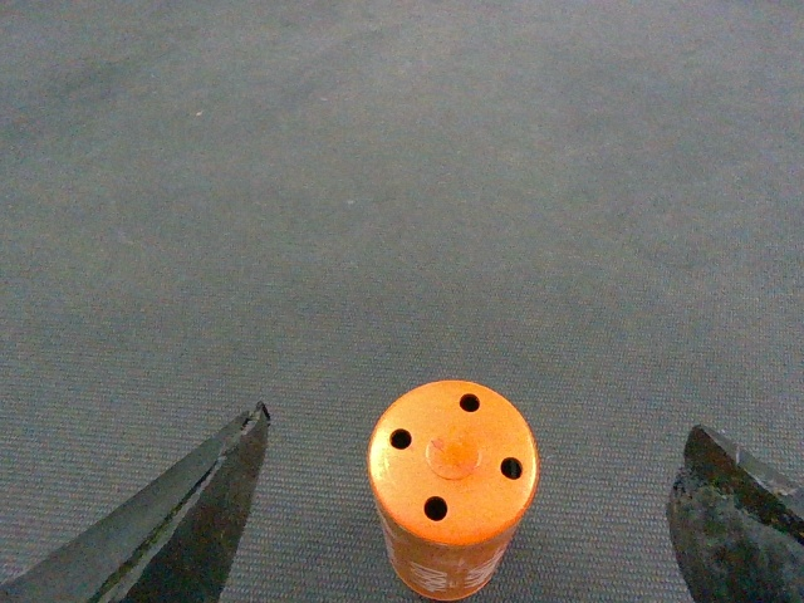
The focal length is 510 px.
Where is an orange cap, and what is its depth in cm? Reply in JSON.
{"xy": [452, 483], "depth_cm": 12.6}
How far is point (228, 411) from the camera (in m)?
0.231
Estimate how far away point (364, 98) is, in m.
0.438
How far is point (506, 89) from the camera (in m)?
0.447
